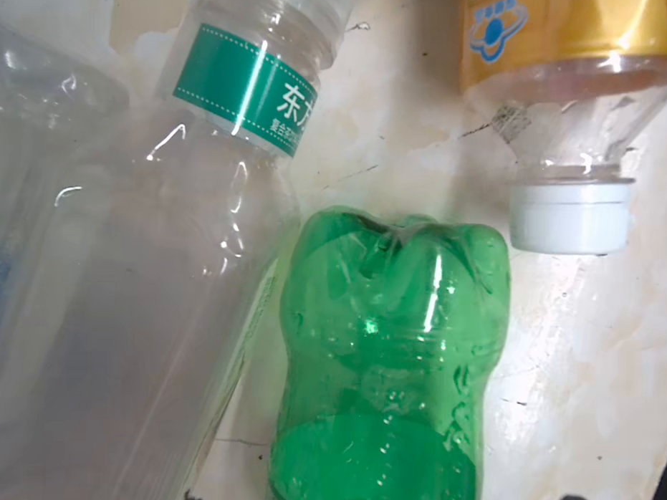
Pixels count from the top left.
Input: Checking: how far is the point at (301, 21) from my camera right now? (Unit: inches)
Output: 4.9 inches
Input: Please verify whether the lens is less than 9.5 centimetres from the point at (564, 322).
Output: no
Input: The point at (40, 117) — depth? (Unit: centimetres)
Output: 12.3 centimetres
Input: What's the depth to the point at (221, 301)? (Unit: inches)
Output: 4.6 inches
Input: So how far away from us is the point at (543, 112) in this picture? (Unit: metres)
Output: 0.111 metres
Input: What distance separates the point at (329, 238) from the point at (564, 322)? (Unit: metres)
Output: 0.093 metres
